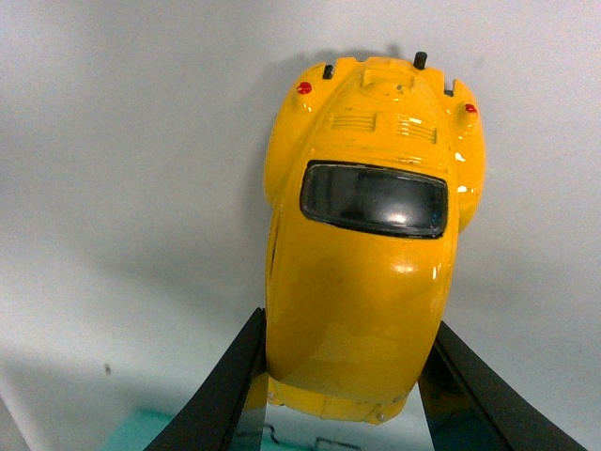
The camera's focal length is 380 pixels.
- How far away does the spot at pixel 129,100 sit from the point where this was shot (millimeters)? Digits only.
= 106
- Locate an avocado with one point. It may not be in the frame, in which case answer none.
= none
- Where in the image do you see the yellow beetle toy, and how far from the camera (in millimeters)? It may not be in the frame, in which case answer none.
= 367,243, 67 mm
